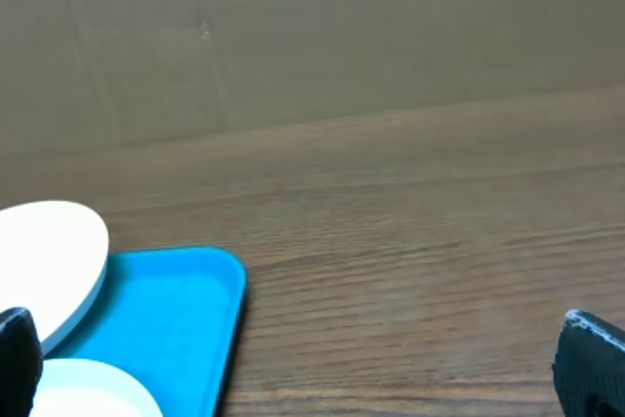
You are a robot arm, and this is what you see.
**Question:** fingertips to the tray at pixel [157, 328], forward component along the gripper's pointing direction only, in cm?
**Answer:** 20.5

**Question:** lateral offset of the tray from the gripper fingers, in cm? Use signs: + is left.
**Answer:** +9.4

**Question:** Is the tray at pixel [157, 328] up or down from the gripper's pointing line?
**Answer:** down

